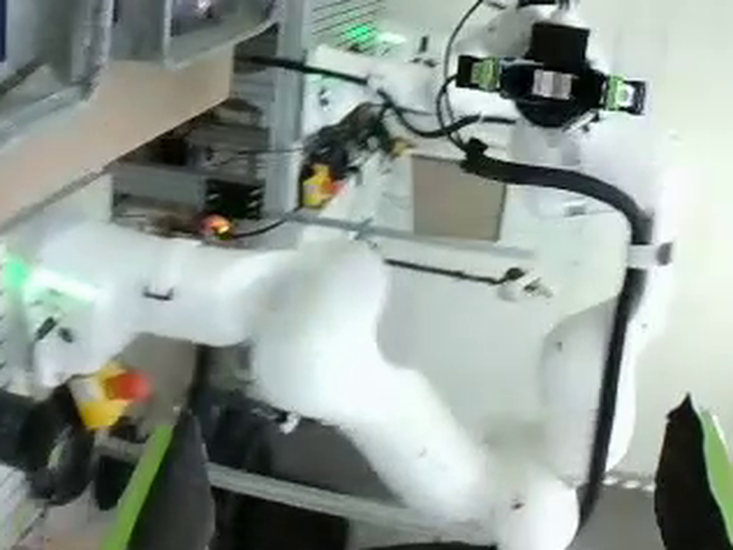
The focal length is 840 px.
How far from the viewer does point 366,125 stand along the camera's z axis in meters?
2.405

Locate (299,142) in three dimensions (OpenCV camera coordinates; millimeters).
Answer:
(-160, -316, 1982)

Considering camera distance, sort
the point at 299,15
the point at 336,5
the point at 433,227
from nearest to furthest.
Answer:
the point at 299,15 → the point at 336,5 → the point at 433,227

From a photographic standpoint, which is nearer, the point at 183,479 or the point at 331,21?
the point at 183,479

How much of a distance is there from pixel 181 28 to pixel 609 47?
9.289 feet

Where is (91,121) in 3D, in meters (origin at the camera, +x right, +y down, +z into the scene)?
(-0.252, -0.138, 0.731)

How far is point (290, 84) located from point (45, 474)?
1.147 m

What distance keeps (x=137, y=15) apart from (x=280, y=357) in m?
0.349

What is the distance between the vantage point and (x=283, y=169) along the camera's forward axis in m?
1.959

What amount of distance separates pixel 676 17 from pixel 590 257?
110.5cm

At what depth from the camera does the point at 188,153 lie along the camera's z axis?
8.111 ft

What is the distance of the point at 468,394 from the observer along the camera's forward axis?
13.236ft

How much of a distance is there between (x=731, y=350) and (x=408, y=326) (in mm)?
1535

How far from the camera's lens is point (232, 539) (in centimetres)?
300.5

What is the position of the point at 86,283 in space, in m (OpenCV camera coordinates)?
(-0.311, 0.012, 0.901)

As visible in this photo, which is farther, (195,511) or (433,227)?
(433,227)

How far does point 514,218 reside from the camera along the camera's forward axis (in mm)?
3606

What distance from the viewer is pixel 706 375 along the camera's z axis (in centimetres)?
375.9

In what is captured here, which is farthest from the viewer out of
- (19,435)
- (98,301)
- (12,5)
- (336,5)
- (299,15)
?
(336,5)

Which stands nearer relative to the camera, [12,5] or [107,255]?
[12,5]

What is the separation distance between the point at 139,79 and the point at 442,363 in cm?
329.8

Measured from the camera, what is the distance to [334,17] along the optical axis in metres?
2.091

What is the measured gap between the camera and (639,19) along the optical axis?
3.214m
